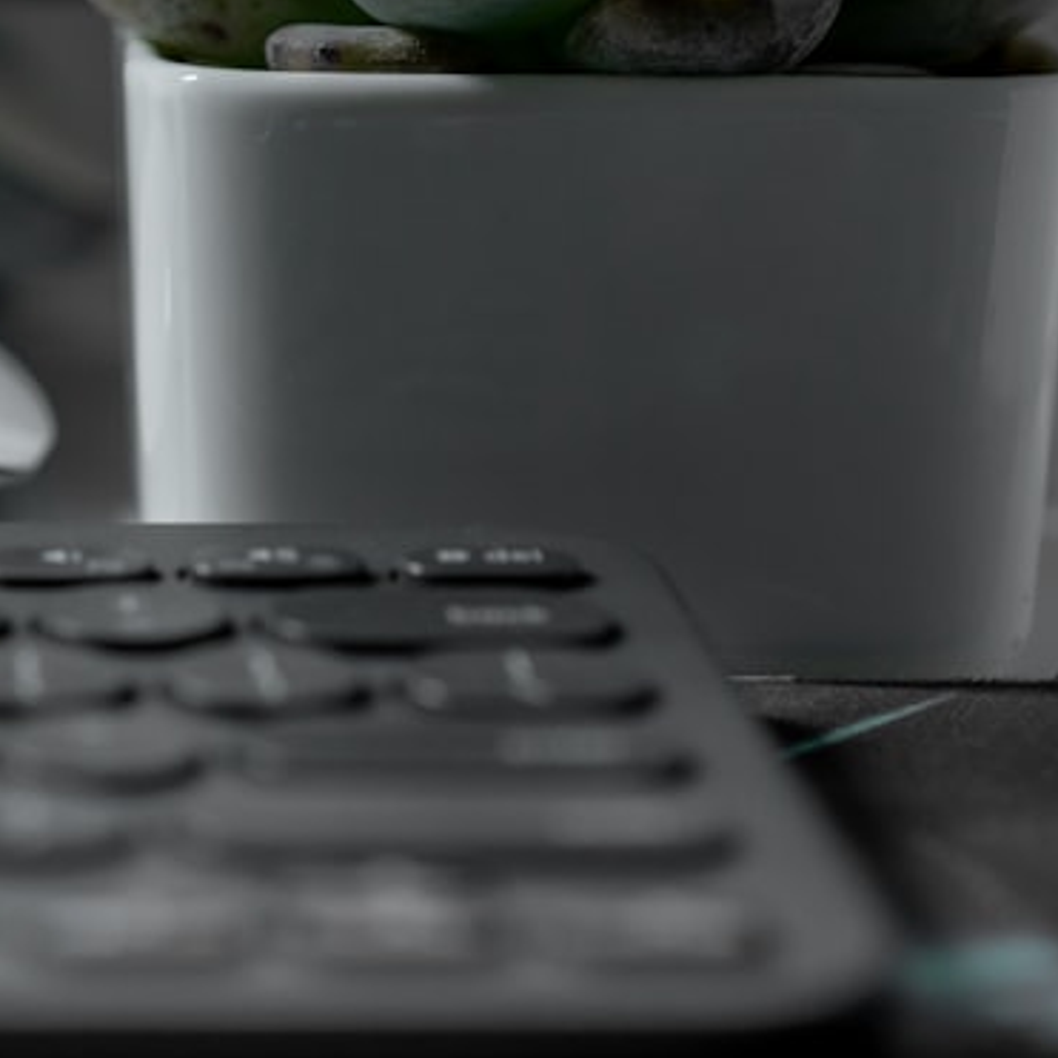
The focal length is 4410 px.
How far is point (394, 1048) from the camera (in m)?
0.296
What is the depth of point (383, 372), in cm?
39.6
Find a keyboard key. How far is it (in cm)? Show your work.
Pixel: (454, 831)
Opposite edges: (186, 825), (728, 836)
Size in pixels = sqrt((728 - 186)^2 + (836 - 825)^2) = 542 px
True size ≈ 3.9 cm
Depth = focal length * true size / size in pixels = 4410 * 3.9 / 542 = 31.7 cm
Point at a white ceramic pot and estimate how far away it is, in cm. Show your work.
Pixel: (631, 326)
Opposite edges: (135, 258), (1050, 394)
Size in pixels = sqrt((1050 - 135)^2 + (394 - 258)^2) = 925 px
True size ≈ 8.3 cm
Depth = focal length * true size / size in pixels = 4410 * 8.3 / 925 = 39.6 cm
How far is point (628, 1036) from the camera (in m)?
0.296
